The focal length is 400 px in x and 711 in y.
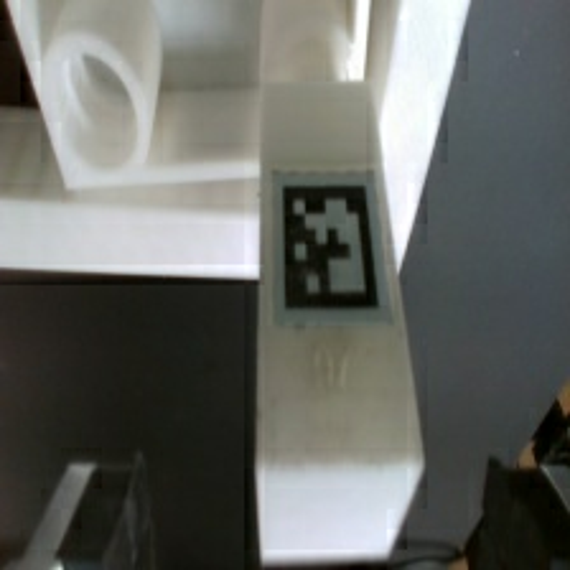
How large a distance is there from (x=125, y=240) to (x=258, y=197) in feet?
0.166

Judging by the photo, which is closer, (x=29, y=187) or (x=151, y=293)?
(x=29, y=187)

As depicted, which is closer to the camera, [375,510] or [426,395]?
[375,510]

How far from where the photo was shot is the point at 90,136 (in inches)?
5.68

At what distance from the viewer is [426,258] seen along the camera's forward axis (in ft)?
0.671

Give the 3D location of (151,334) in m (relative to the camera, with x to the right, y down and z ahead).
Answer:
(-0.075, 0.017, 0.220)

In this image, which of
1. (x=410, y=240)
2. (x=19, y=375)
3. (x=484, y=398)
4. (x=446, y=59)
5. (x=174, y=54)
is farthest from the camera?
(x=484, y=398)

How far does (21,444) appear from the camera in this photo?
0.847 ft

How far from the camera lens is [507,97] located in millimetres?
167

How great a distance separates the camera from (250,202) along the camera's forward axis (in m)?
0.152

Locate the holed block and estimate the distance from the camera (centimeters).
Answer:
(103,115), 14.8 centimeters

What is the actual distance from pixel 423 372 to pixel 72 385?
0.685 ft

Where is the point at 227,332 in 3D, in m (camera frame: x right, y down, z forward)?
(-0.034, 0.016, 0.222)

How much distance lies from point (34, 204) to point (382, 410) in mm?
135

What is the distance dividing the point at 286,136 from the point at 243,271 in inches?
2.42

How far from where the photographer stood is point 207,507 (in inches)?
12.03

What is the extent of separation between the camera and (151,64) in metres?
0.141

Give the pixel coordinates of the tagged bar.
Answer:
(332,408)

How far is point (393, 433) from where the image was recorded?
0.257 feet
